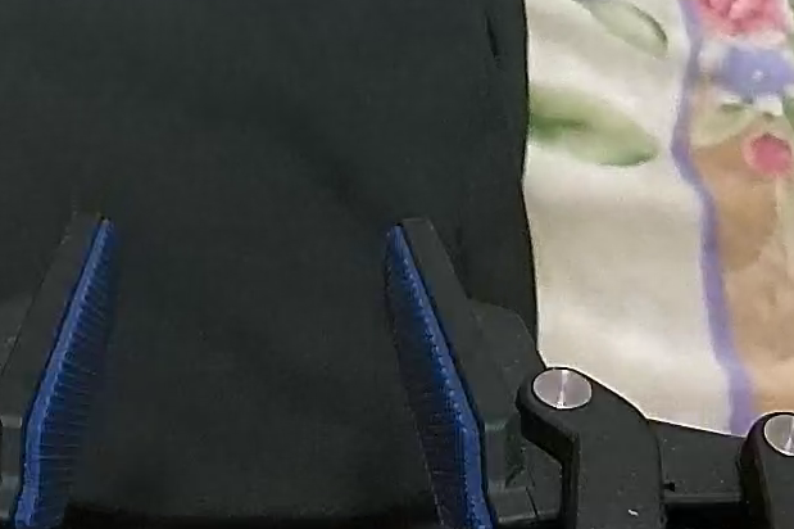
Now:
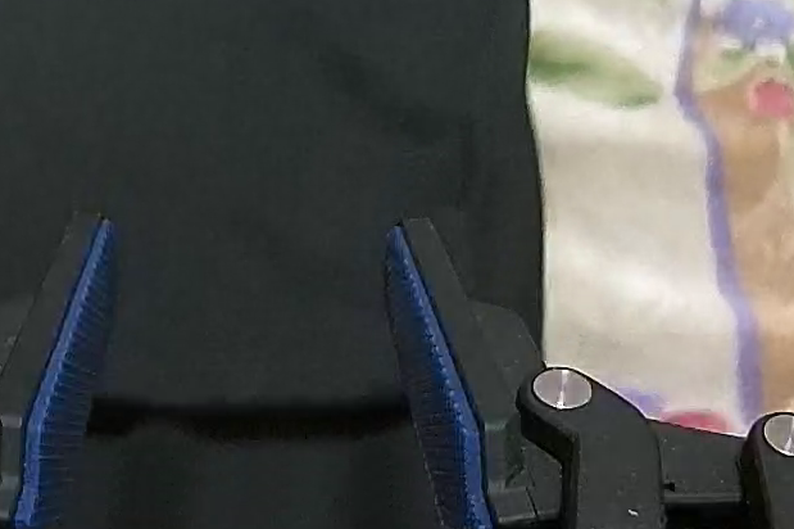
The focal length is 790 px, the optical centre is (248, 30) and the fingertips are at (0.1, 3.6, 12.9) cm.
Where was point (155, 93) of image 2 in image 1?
[144, 177]
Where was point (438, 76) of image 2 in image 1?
[433, 143]
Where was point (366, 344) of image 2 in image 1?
[359, 457]
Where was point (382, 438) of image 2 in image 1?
out of view
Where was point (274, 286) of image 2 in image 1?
[264, 393]
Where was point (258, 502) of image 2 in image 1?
out of view
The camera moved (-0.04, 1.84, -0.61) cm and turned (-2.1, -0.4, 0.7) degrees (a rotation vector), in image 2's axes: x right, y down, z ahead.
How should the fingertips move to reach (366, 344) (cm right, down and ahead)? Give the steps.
In image 1: (359, 457)
Lens distortion: too large to triangulate
Depth by eye ≈ 16.0 cm
Right of the camera ≈ 2.6 cm
Down from the camera ≈ 6.8 cm
From the fingertips = (right, down, depth) - fingertips = (2.6, 6.8, 16.0) - (0.1, 3.6, 12.9) = (2.5, 3.2, 3.1) cm
If I closed now, would that point be between the fingertips? no
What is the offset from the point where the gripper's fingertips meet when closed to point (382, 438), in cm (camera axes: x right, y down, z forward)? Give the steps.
In image 1: out of view, so can't triangulate
Depth by eye ≈ 14.7 cm
Right of the camera ≈ 2.8 cm
Down from the camera ≈ 8.5 cm
From the fingertips = (right, down, depth) - fingertips = (2.8, 8.5, 14.7) - (0.1, 3.6, 12.9) = (2.7, 4.9, 1.8) cm
If I closed now, would that point be between the fingertips? no
